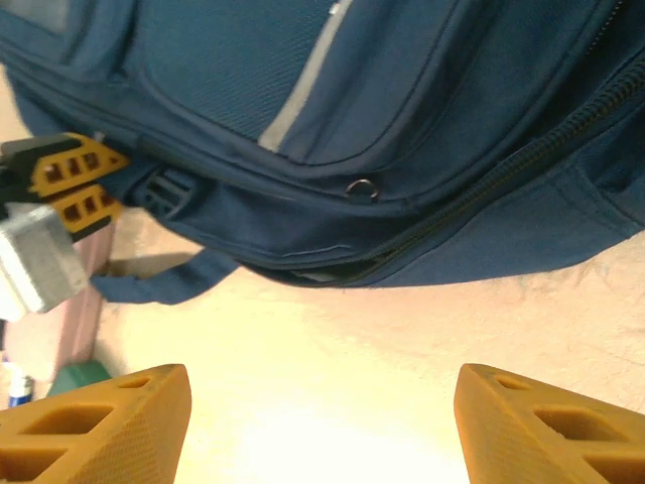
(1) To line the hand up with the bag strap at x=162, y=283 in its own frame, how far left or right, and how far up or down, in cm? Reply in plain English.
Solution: To center the bag strap at x=162, y=283 on the tool axis, the gripper moves 10.6 cm left and 7.0 cm down.
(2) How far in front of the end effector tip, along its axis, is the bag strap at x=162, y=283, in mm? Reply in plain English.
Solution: Along where the gripper points, the separation between its tips and the bag strap at x=162, y=283 is 149 mm.
